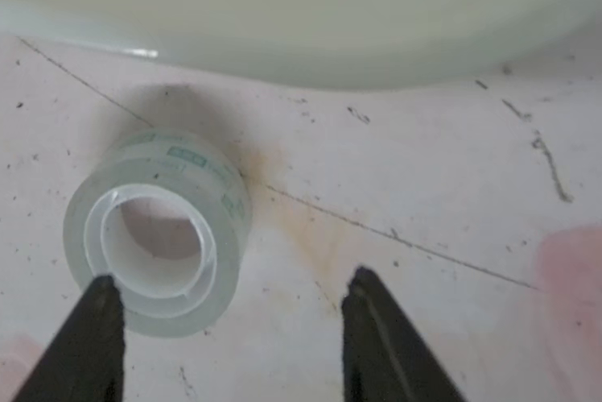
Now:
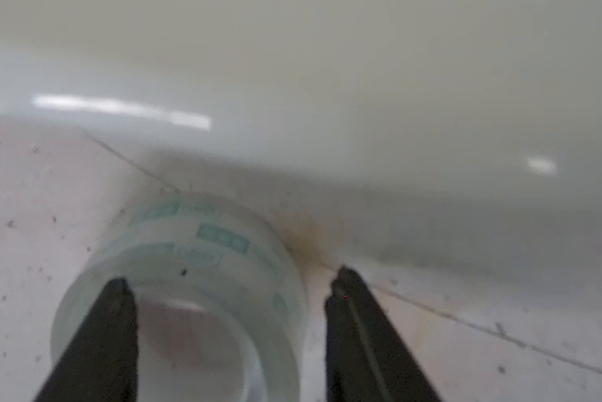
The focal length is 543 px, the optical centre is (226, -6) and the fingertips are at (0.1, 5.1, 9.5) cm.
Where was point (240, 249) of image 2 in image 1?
[199, 163]
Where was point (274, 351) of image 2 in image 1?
[222, 234]
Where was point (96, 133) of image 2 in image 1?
[102, 87]
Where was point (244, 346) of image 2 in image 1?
[201, 227]
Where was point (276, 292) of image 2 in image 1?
[224, 193]
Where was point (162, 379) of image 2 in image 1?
[147, 266]
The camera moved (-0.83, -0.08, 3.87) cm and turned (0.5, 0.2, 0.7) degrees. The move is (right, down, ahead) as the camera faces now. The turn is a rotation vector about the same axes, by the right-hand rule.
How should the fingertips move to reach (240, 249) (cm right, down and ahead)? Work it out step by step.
Same point in image 1: (199, 163)
Lens distortion: small
Corrected for the turn = (199, 163) rotated by (-0.5, -0.2, -0.7) degrees = (199, 169)
Disparity in y = 169 - 249 = -80 px
Pixels from centre = 169 - (-6) = 175 px
Depth = (focal length * move down - pixels from centre * move ahead) / disparity = (543 * (-0.08) - 175 * 3.87) / (-80) = (-43.44 - 677.25) / (-80) = -720.69 / (-80) = 9.0 cm
Right of the camera: about 0.2 cm
Down from the camera: about 3.9 cm
Offset = (right, down, depth) - fingertips = (0.2, 3.9, 9.0) - (0.1, 5.1, 9.5) = (0.1, -1.2, -0.5) cm
Between the fingers? maybe
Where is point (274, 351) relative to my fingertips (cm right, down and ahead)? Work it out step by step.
Same point in image 1: (222, 234)
Lens distortion: small
Corrected for the turn = (222, 234) rotated by (-0.5, -0.2, -0.7) degrees = (223, 240)
Disparity in y = 240 - 351 = -111 px
Pixels from centre = 240 - (-6) = 246 px
Depth = (focal length * move down - pixels from centre * move ahead) / disparity = (543 * (-0.08) - 246 * 3.87) / (-111) = (-43.44 - 952.02) / (-111) = -995.46 / (-111) = 9.0 cm
Right of the camera: about 0.8 cm
Down from the camera: about 5.5 cm
Offset = (right, down, depth) - fingertips = (0.8, 5.5, 9.0) - (0.1, 5.1, 9.5) = (0.7, 0.4, -0.5) cm
Between the fingers? yes
